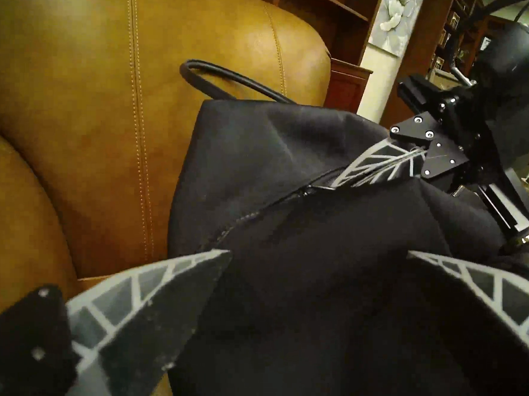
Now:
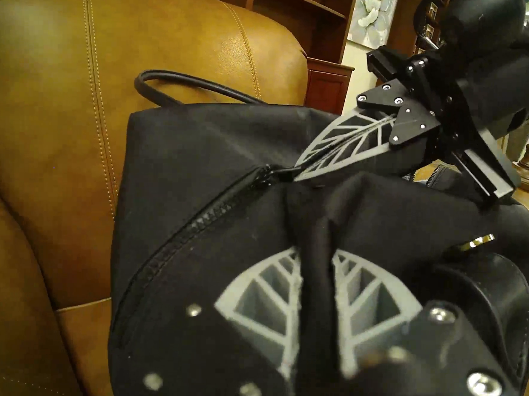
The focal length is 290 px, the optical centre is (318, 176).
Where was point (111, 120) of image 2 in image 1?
[149, 104]
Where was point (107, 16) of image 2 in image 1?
[149, 3]
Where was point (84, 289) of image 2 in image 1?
[106, 262]
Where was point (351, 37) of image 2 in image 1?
[371, 40]
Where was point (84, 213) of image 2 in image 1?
[114, 189]
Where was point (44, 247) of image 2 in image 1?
[72, 218]
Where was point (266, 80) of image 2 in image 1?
[292, 77]
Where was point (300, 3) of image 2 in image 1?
[325, 2]
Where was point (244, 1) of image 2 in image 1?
out of view
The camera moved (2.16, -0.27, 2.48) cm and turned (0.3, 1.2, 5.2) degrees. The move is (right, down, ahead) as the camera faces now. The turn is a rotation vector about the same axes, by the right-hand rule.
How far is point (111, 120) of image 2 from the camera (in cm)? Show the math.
Match in image 1: (149, 104)
Lens distortion: too large to triangulate
Depth by eye ≈ 36.4 cm
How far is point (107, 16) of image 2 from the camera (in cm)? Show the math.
Match in image 1: (149, 3)
Lens distortion: too large to triangulate
Depth by eye ≈ 36.7 cm
